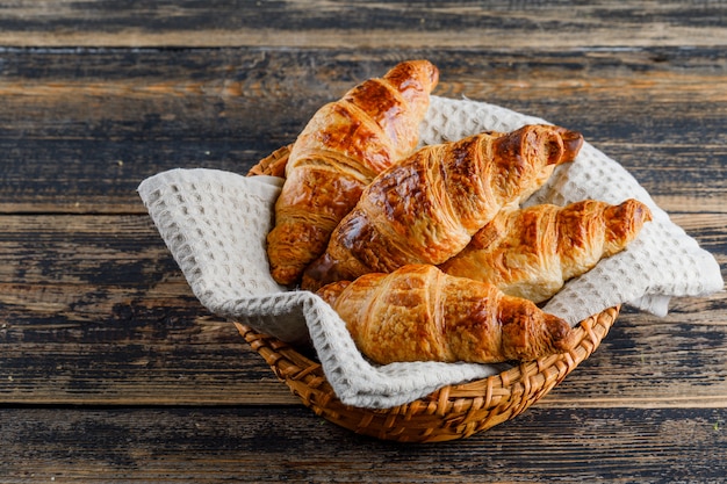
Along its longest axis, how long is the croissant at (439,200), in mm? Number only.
162
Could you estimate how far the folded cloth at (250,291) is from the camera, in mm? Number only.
639
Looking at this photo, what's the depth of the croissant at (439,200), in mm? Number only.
628
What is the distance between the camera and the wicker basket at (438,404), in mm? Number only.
586
